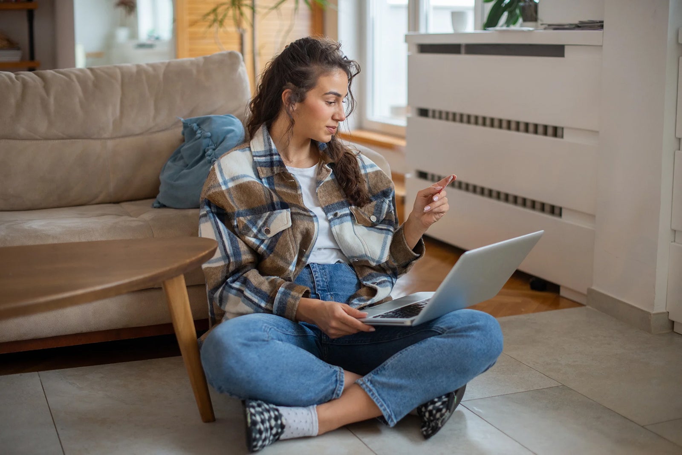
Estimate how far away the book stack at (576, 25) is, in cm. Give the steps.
Edge pixels: (542, 25), (603, 25)
True size ~ 21.1 cm
Size in the image = 603 - 542 = 61 px
Focal length ~ 760 px
Distance from the camera = focal length * true size / size in the image = 760 * 21.1 / 61 = 262.9 cm
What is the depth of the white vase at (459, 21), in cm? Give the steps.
Edge pixels: (459, 10), (459, 32)
True size ~ 9.8 cm
Size in the image = 32 - 10 = 22 px
Distance from the camera = focal length * true size / size in the image = 760 * 9.8 / 22 = 338.5 cm
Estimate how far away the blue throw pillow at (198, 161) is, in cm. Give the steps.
Edge pixels: (218, 114), (182, 208)
True size ~ 30.8 cm
Size in the image = sqrt((218 - 182)**2 + (208 - 114)**2) = 101 px
Distance from the camera = focal length * true size / size in the image = 760 * 30.8 / 101 = 231.8 cm
